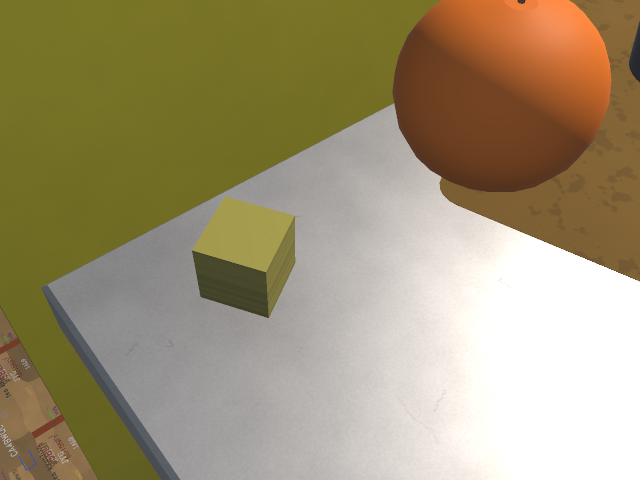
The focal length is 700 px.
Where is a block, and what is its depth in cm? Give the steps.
Pixel: (245, 256)
Endpoints: (228, 305), (259, 206)
Size in pixels = √((259 - 228)² + (305 - 206)²) = 104 px
Actual size ≈ 3.5 cm
Distance = focal length × actual size / size in pixels = 700 × 3.5 / 104 = 23.6 cm
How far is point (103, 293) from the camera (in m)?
0.241
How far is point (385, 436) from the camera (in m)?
0.209
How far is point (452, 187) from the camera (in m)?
0.278
